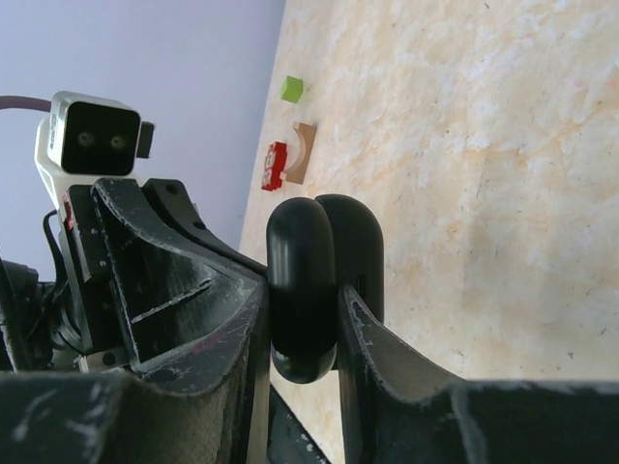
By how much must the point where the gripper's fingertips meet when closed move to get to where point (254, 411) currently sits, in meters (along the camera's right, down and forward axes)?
(-0.011, 0.017, -0.061)

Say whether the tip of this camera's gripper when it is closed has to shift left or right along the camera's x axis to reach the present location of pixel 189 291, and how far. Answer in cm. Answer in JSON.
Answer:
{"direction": "left", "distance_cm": 5.4}

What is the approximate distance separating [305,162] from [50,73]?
0.516 meters

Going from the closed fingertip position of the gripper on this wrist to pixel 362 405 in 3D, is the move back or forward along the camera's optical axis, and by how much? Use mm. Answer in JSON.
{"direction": "back", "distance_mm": 70}

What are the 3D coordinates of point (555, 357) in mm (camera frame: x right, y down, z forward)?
(114, 58, 188)

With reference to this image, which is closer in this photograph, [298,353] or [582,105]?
[298,353]

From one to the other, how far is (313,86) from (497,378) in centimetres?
45.9

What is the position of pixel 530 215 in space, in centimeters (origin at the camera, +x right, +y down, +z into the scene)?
(11.5, -0.9, 21.4)

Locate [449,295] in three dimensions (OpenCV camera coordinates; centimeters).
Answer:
(8.8, 4.0, 26.0)

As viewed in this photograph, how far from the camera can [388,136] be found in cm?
36.4

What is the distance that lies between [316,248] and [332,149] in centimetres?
35.6

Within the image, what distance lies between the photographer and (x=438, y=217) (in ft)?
0.928

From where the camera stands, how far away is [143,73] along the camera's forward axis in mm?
783

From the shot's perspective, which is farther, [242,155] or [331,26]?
[242,155]

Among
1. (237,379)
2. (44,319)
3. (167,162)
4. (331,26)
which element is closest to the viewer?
(237,379)

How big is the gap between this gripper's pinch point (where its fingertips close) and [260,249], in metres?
0.527

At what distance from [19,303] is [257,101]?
0.697 m

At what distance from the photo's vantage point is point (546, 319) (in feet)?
0.641

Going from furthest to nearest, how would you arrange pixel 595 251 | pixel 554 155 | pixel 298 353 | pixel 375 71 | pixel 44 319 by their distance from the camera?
pixel 375 71
pixel 44 319
pixel 554 155
pixel 595 251
pixel 298 353

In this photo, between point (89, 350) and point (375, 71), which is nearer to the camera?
point (89, 350)

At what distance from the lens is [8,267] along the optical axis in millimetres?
247

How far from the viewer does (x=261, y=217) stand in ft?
2.283

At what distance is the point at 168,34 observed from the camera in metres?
0.794

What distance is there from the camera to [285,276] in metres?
0.134

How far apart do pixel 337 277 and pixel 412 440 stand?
0.306 ft

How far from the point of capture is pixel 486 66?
26.5cm

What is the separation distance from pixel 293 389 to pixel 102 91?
0.632m
